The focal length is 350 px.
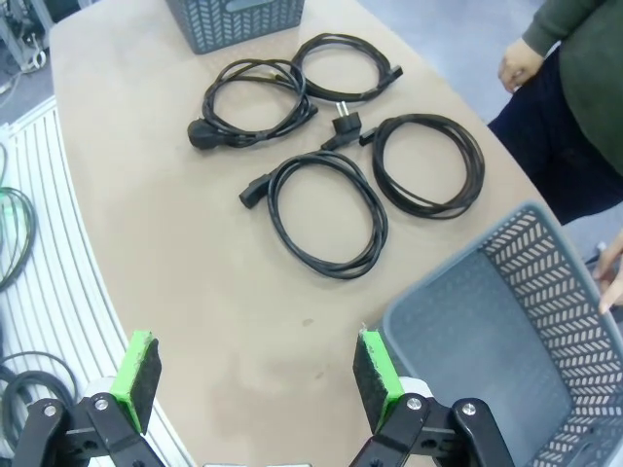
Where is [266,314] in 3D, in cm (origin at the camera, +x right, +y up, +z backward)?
(-4.9, -7.9, -37.9)

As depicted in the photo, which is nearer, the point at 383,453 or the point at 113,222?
the point at 383,453

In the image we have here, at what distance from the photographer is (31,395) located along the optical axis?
1.410 ft

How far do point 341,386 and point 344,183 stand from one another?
24.5cm

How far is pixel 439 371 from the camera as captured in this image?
0.37 metres

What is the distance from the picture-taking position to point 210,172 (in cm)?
43.4

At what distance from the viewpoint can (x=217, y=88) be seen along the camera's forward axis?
467 millimetres

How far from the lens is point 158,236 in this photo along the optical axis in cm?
39.8

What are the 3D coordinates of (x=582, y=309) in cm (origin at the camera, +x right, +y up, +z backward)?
(30.1, -7.5, -30.8)

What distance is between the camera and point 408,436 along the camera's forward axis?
7.4 cm

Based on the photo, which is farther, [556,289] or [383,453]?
[556,289]

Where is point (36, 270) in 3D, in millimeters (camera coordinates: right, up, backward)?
(-501, -52, -509)

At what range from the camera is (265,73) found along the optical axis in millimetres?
503

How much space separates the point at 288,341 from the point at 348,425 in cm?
11.2

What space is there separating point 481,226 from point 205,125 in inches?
15.20

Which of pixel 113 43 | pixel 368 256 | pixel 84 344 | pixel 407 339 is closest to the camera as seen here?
pixel 407 339

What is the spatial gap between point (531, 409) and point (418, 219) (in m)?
0.30

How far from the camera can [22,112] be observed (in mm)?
1502

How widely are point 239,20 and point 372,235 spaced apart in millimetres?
395

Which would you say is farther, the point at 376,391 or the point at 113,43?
the point at 113,43

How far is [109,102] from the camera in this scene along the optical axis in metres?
0.47

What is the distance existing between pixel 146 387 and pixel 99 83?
57.7cm

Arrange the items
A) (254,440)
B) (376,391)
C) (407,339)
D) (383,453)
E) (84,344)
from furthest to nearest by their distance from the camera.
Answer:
(84,344) → (407,339) → (254,440) → (376,391) → (383,453)
